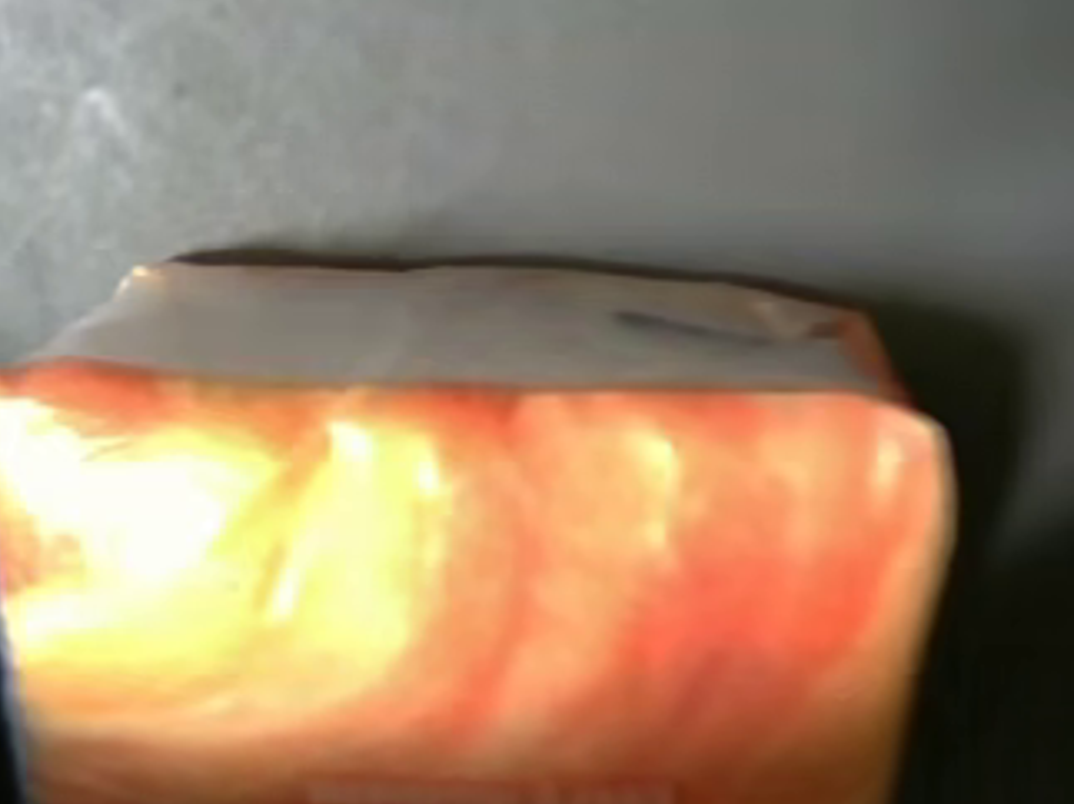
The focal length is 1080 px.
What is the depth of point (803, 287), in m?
0.08
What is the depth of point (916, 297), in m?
0.08
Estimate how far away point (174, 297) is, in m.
0.07
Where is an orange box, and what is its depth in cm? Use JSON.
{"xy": [470, 536], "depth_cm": 6.2}
